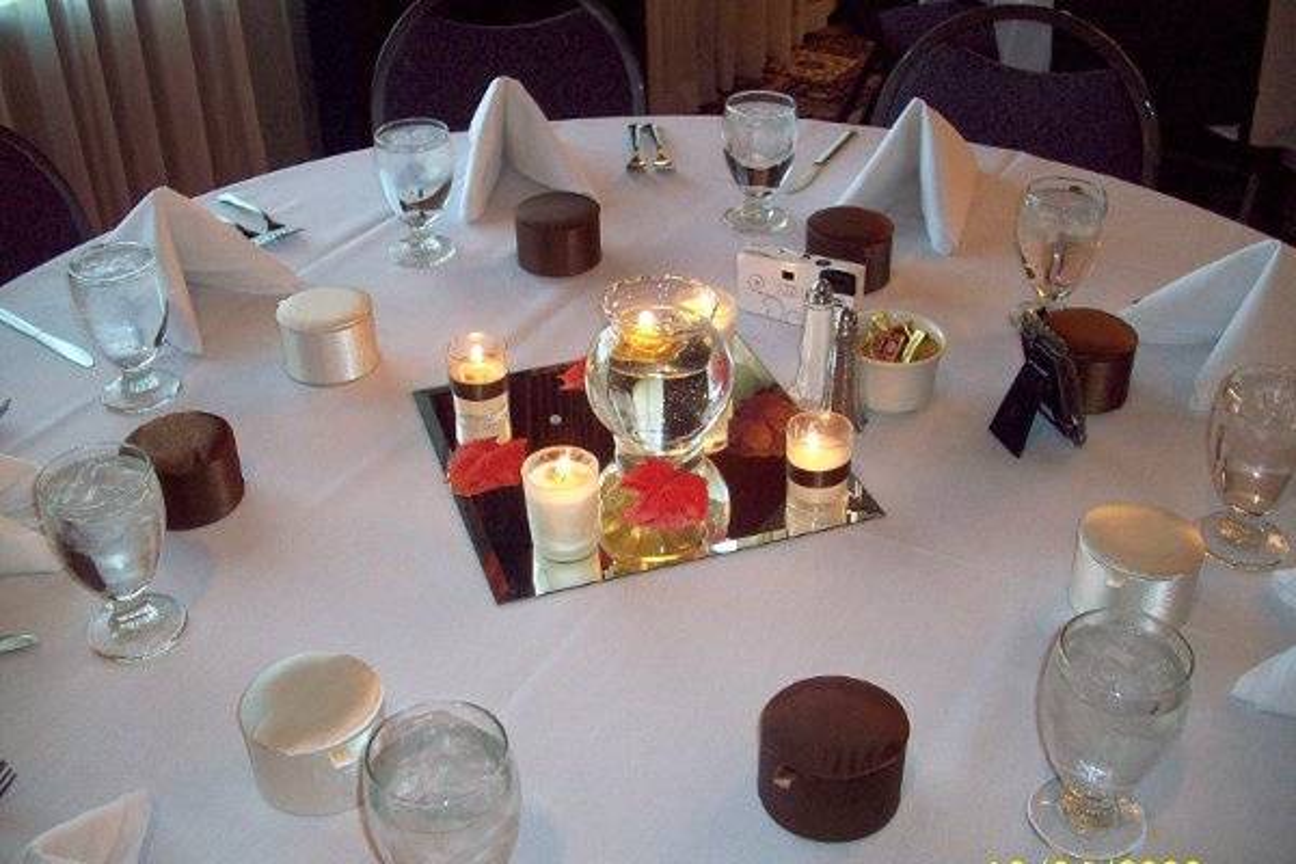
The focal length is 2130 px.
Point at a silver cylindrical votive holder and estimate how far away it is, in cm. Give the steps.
Pixel: (309, 731)
Opposite edges: (292, 813), (325, 655)
Span in pixels = √((325 - 292)² + (813 - 655)²) = 161 px
Real span ≈ 10.4 cm
Distance = focal length · real span / span in pixels = 2130 · 10.4 / 161 = 137.6 cm
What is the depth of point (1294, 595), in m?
1.531
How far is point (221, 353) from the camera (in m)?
1.907
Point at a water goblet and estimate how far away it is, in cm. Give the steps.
Pixel: (1107, 726)
Opposite edges: (1076, 856), (1132, 610)
Span in pixels = √((1132 - 1076)² + (856 - 610)²) = 252 px
Real span ≈ 15.9 cm
Distance = focal length · real span / span in pixels = 2130 · 15.9 / 252 = 134.4 cm
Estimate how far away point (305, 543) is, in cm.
163.1
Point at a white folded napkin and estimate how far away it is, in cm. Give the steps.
Pixel: (199, 258)
Opposite edges: (132, 210), (277, 294)
Span in pixels = √((277 - 132)² + (294 - 210)²) = 168 px
Real span ≈ 15.3 cm
Distance = focal length · real span / span in pixels = 2130 · 15.3 / 168 = 194.0 cm
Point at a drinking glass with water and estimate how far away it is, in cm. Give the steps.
Pixel: (113, 545)
Opposite edges: (83, 448), (145, 657)
Span in pixels = √((145 - 83)² + (657 - 448)²) = 218 px
Real span ≈ 15.4 cm
Distance = focal length · real span / span in pixels = 2130 · 15.4 / 218 = 150.5 cm
